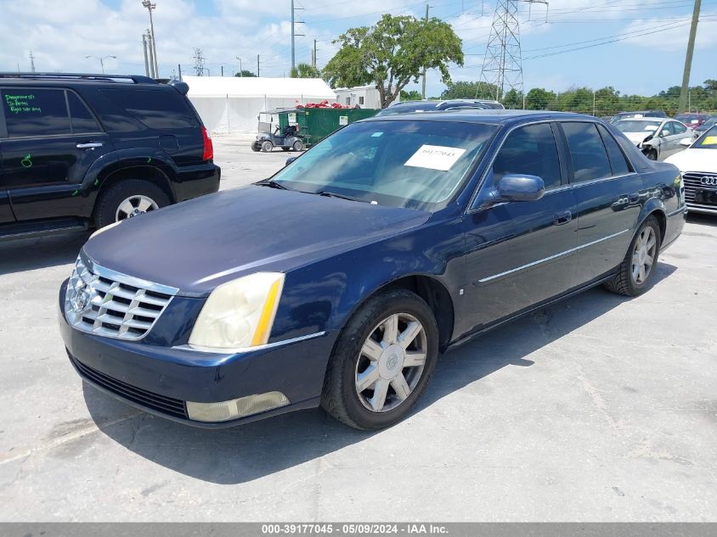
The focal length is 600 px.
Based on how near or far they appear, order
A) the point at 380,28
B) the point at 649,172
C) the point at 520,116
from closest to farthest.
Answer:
1. the point at 520,116
2. the point at 649,172
3. the point at 380,28

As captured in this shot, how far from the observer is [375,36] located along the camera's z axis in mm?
42500

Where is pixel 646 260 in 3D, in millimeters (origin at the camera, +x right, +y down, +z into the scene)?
(2650, -78, 5471)

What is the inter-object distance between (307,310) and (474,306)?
1.29 meters

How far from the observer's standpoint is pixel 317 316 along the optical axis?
2660 mm

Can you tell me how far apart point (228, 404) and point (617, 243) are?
358cm

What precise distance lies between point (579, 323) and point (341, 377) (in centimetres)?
271

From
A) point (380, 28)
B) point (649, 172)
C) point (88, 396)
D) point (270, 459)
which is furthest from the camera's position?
point (380, 28)

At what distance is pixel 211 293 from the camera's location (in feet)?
8.35

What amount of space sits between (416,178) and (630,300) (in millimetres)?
2862

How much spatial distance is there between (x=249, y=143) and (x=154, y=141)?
2693 cm

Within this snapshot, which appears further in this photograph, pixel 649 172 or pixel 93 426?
pixel 649 172

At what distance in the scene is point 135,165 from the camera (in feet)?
21.1

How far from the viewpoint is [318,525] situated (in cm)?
245

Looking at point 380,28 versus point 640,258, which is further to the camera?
point 380,28

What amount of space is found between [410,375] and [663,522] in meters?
1.34

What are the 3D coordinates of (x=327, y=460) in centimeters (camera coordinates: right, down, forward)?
(-15, 93, 289)

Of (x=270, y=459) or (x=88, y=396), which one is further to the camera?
(x=88, y=396)

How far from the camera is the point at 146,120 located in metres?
6.59

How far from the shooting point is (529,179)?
3447 mm

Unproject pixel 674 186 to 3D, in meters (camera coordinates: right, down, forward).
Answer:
(2.98, -0.78, 5.61)

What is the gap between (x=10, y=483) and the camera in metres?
2.67

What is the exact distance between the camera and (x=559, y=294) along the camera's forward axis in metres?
4.33
